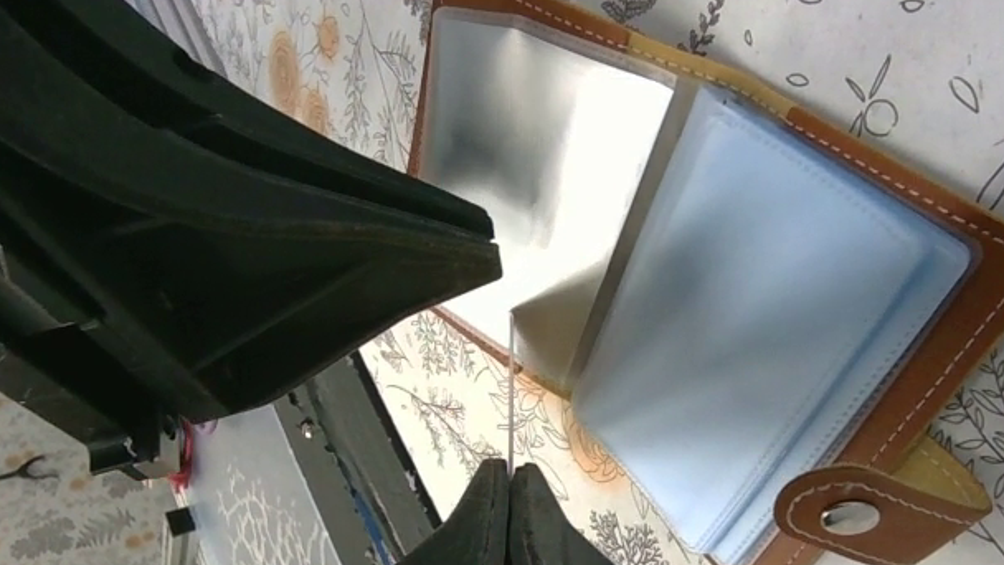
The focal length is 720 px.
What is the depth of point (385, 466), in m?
0.348
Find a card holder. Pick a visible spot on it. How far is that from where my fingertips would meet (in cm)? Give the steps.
Where the fingertips would meet: at (513, 471), depth ≈ 14.9 cm
Card holder: at (920, 275), depth ≈ 12.6 cm
Ahead = object depth - fingertip depth = 12.6 - 14.9 = -2.3 cm
Right of the fingertips ≈ 7.3 cm
Down from the fingertips ≈ -3.8 cm
Total distance = √(ahead² + right² + down²) = √((-2.3)² + 7.3² + (-3.8)²) = 8.5 cm
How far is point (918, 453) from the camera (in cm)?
13.9
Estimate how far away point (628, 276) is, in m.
0.184
